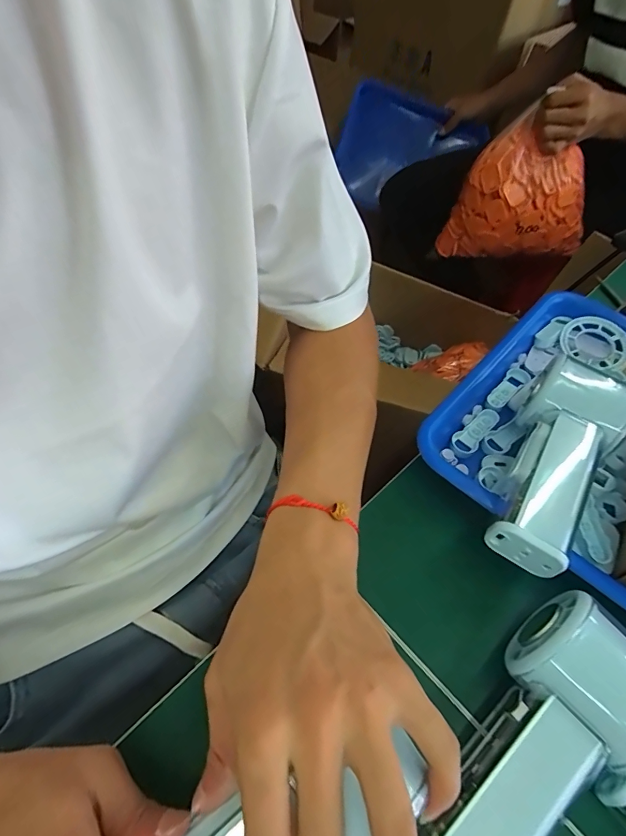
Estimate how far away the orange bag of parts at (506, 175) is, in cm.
70.8
